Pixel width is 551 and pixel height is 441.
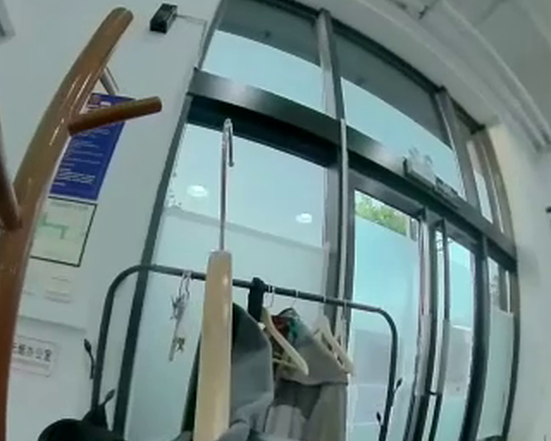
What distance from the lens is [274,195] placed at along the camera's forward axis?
145.8cm

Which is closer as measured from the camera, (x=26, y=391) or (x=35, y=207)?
(x=35, y=207)

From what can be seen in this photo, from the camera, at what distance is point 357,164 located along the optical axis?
5.681 ft

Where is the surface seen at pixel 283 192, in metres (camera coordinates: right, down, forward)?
(0.044, -0.157, 1.493)

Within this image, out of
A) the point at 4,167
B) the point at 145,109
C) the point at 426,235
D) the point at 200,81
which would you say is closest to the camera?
the point at 4,167

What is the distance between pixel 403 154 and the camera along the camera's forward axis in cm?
200.6

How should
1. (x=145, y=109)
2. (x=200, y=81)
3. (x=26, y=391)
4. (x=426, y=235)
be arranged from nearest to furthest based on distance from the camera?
(x=145, y=109) → (x=26, y=391) → (x=200, y=81) → (x=426, y=235)

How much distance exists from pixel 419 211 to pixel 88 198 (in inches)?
78.83

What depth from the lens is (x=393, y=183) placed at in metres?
1.825

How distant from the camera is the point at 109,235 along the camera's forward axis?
685mm

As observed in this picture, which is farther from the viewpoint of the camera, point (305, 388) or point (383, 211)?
point (383, 211)

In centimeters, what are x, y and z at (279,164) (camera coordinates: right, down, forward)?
(2.8, -32.3, 156.1)

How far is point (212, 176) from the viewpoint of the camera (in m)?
1.327

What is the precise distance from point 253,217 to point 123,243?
73.3 centimetres

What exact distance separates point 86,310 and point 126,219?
12.01 inches

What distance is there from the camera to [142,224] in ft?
2.445

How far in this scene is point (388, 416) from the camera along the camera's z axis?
79.7 centimetres

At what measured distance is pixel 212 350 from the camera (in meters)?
0.090

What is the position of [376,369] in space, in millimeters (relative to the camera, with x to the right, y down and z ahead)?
(609, 793, 1295)

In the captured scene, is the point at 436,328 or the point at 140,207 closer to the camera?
the point at 140,207

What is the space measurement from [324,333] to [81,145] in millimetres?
994

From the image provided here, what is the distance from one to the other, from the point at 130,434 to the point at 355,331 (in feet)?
3.941

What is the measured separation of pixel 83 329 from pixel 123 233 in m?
0.315
